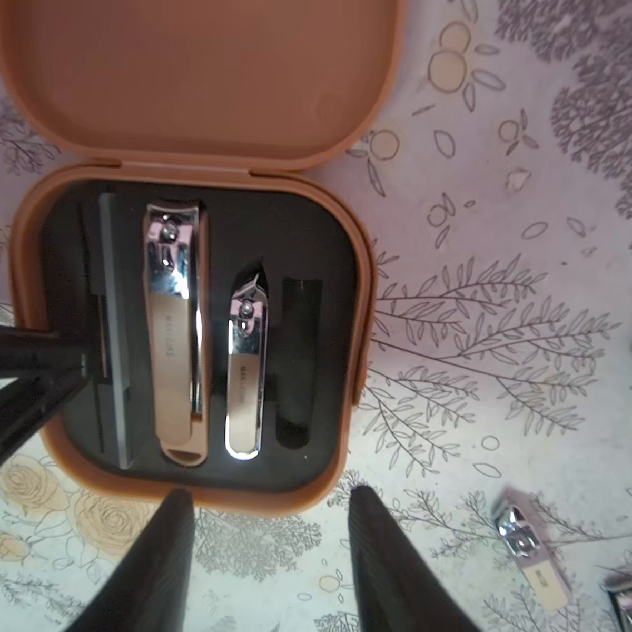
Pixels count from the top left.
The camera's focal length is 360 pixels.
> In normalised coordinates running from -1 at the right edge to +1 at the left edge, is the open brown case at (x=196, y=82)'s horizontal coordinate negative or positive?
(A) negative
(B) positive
(B)
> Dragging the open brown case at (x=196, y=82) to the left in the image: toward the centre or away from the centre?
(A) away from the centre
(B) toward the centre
(A)
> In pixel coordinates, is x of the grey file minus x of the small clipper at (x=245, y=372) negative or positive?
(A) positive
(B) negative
(B)
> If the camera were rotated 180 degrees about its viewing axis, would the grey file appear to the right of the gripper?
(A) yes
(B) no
(A)
